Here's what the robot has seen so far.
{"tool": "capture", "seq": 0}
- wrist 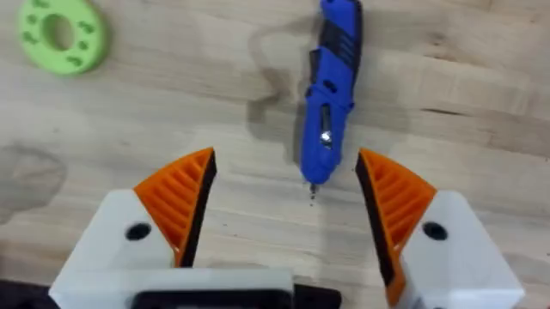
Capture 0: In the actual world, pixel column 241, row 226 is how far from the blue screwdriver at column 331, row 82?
around 236 mm
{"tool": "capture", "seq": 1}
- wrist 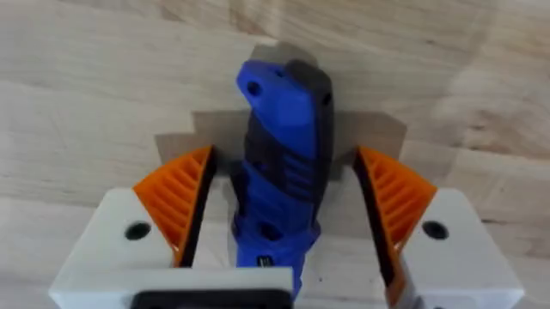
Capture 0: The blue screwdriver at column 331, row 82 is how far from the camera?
around 359 mm
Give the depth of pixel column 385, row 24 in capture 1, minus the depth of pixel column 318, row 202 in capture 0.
-273 mm
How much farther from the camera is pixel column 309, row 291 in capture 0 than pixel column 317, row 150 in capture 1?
291 mm
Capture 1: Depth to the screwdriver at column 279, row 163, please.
around 176 mm
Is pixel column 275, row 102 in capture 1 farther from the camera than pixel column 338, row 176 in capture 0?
no
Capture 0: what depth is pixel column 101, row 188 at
around 439 mm
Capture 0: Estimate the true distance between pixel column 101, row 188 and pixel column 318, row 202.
around 304 mm
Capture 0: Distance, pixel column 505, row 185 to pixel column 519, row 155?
around 43 mm
